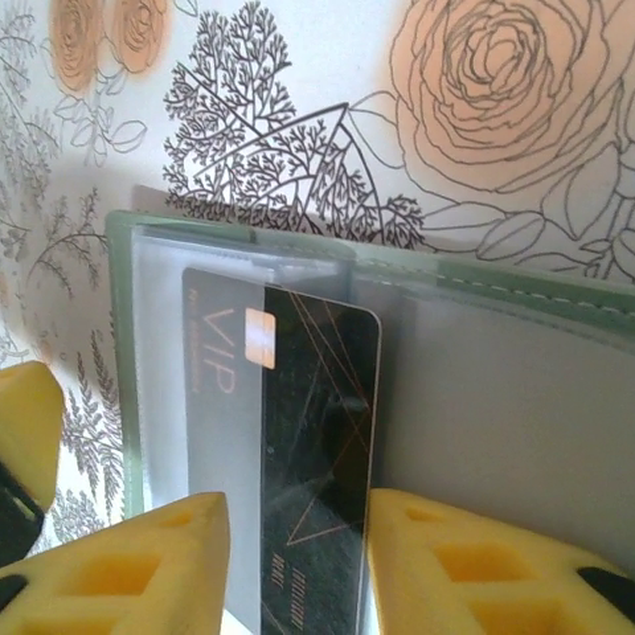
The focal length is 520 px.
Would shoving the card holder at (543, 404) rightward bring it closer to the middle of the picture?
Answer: no
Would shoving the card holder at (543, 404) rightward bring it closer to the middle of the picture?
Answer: no
